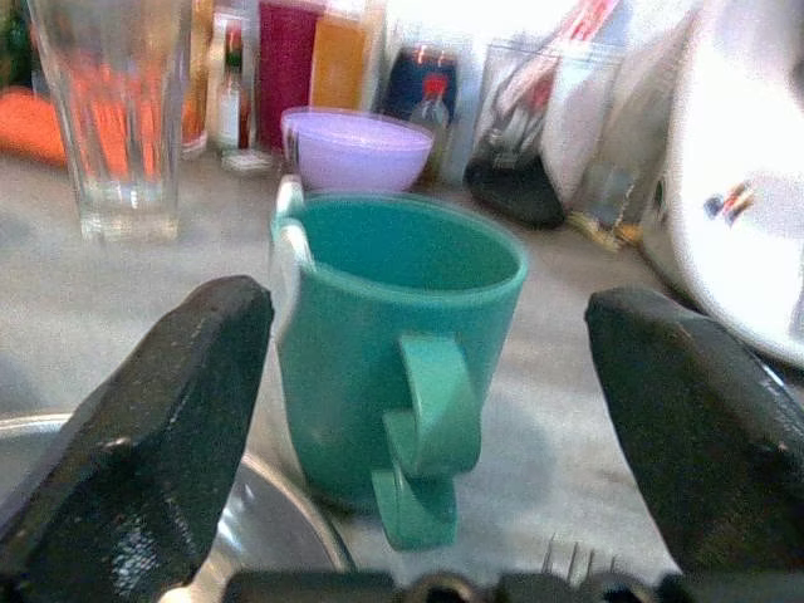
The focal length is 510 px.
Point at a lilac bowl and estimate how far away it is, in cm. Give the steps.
Pixel: (356, 151)
Edge pixels: (284, 146), (428, 155)
Span in pixels = √((428 - 284)² + (155 - 146)²) = 144 px
Real span ≈ 12.5 cm
Depth = focal length × real span / span in pixels = 510 × 12.5 / 144 = 44.3 cm
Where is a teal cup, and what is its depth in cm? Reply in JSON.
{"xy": [403, 363], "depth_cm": 13.2}
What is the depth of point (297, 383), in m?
0.148
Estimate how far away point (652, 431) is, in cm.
7.9
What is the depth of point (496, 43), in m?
0.552
